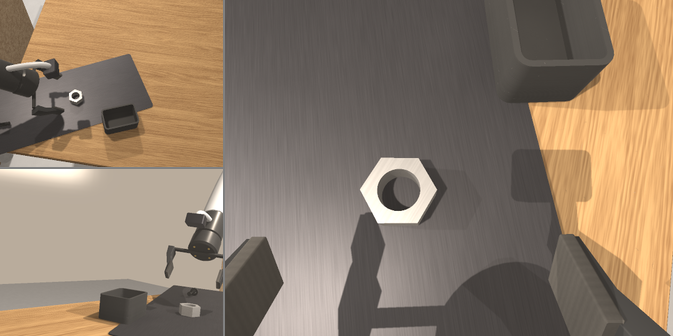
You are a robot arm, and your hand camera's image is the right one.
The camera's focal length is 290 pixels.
Which is closest to the pincers, the tray located at (546,41) or the nut located at (387,175)? Answer: nut
